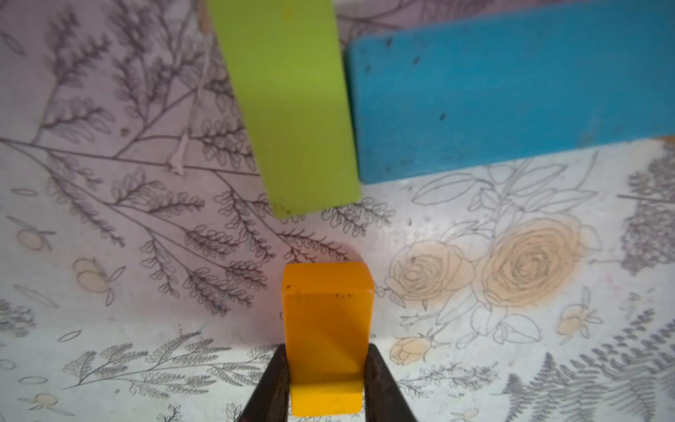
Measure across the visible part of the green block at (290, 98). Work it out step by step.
True size ≈ 2.3 cm
Opposite edges: (241, 110), (346, 86)
Size in the image = √((346 - 241)² + (110 - 86)²) = 108 px
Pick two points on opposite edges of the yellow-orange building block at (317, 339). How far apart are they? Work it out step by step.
True size ≈ 2.7 cm
Opposite edges: (285, 340), (368, 338)
Size in the image = √((368 - 285)² + (340 - 338)²) = 83 px
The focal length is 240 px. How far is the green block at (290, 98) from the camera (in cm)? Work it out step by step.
Depth = focal length × true size / size in the image = 240 × 2.3 / 108 = 5.1 cm
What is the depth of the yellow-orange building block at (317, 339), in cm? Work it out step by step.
Depth = focal length × true size / size in the image = 240 × 2.7 / 83 = 7.8 cm
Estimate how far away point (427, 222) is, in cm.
7.8
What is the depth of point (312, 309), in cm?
7.2
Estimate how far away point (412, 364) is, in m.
0.11
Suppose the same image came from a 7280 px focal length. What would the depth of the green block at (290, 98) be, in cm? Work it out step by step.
Depth = focal length × true size / size in the image = 7280 × 2.3 / 108 = 155.0 cm
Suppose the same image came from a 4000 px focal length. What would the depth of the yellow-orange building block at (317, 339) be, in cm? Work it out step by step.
Depth = focal length × true size / size in the image = 4000 × 2.7 / 83 = 130.1 cm
